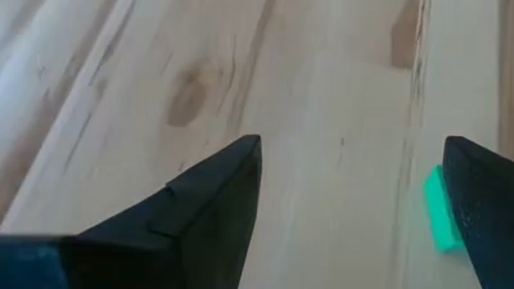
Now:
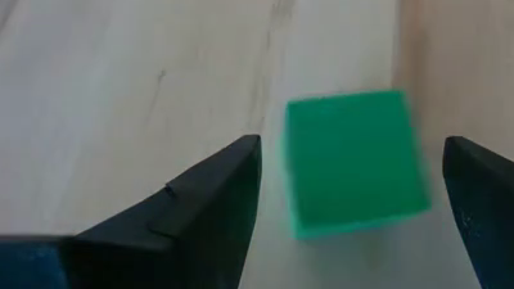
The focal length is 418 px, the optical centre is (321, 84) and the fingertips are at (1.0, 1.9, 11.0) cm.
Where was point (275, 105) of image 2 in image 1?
[418, 162]
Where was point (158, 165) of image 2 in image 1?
[346, 204]
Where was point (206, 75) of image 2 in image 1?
[370, 141]
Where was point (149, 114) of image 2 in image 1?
[337, 169]
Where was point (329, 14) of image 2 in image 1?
[450, 96]
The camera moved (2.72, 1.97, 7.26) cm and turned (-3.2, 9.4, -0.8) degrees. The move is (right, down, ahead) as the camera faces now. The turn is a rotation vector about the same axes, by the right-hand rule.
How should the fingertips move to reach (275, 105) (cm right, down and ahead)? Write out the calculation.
Same point in image 1: (418, 162)
Lens distortion: small
Without the rotation = (418, 162) rotated by (3.2, -9.4, 0.8) degrees = (346, 137)
Shift in x = 346 - 275 = 71 px
Pixels from centre = 346 - 321 = 25 px
Depth = (focal length * move right - pixels from centre * move ahead) / shift = (418 * 2.72 - 25 * 7.26) / 71 = (1136.96 - 181.5) / 71 = 955.46 / 71 = 13.5 cm
Right of the camera = (x - centre x) * depth / focal length = (275 - 321) * 13.5 / 418 = -1.5 cm
Down from the camera = (y - centre y) * depth / focal length = (105 - 84) * 13.5 / 418 = 0.7 cm
From the fingertips = (right, down, depth) - fingertips = (-1.5, 0.7, 13.5) - (1.0, 1.9, 11.0) = (-2.5, -1.2, 2.5) cm
Would closing now pinch that exact spot? no
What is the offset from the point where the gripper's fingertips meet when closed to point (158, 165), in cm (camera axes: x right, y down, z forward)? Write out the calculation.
Same point in image 1: (346, 204)
Lens distortion: small
Without the rotation = (346, 204) rotated by (3.2, -9.4, 0.8) degrees = (276, 179)
Shift in x = 276 - 158 = 118 px
Pixels from centre = 276 - 321 = -45 px
Depth = (focal length * move right - pixels from centre * move ahead) / shift = (418 * 2.72 - (-45) * 7.26) / 118 = (1136.96 - (-326.7)) / 118 = 1463.66 / 118 = 12.4 cm
Right of the camera = (x - centre x) * depth / focal length = (158 - 321) * 12.4 / 418 = -4.8 cm
Down from the camera = (y - centre y) * depth / focal length = (165 - 84) * 12.4 / 418 = 2.4 cm
From the fingertips = (right, down, depth) - fingertips = (-4.8, 2.4, 12.4) - (1.0, 1.9, 11.0) = (-5.8, 0.5, 1.4) cm
Would closing now pinch that exact spot? no
